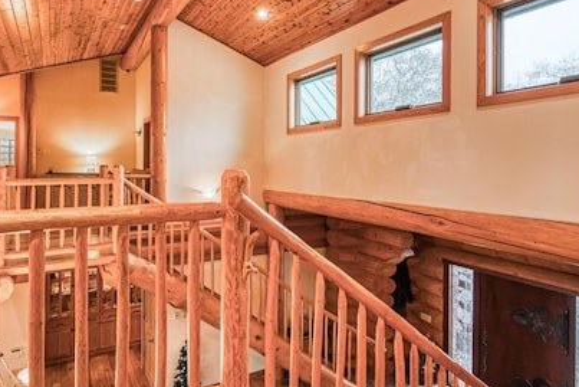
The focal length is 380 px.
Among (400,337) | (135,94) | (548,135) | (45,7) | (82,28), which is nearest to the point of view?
(400,337)

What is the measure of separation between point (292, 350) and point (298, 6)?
12.9 ft

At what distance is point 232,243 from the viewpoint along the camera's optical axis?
153 cm

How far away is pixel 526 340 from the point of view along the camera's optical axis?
4506mm

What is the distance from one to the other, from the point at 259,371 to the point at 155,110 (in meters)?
4.12

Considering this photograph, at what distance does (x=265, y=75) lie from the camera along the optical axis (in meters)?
5.95

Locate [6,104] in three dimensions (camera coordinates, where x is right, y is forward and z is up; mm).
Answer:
(-5551, 7160, 1742)

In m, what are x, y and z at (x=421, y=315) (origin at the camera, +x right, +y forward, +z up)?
(1.81, 5.40, -1.69)

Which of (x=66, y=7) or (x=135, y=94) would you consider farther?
(x=135, y=94)

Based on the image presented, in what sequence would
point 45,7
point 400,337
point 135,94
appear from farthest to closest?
point 135,94 → point 45,7 → point 400,337

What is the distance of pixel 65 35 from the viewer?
4959mm

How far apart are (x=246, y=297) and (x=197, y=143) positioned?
4.13m

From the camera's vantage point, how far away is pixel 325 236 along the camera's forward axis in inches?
244

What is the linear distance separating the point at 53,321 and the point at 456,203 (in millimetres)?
6622

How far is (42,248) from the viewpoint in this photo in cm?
125

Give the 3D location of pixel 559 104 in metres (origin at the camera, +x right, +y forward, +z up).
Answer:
(1.85, 2.74, 0.62)

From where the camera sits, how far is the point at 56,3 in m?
3.88

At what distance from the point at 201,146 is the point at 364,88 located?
7.93 ft

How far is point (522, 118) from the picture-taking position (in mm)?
2926

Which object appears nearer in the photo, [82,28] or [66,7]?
[66,7]

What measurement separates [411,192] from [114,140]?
673 centimetres

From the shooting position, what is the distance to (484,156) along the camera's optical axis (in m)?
3.14

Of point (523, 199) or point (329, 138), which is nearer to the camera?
point (523, 199)
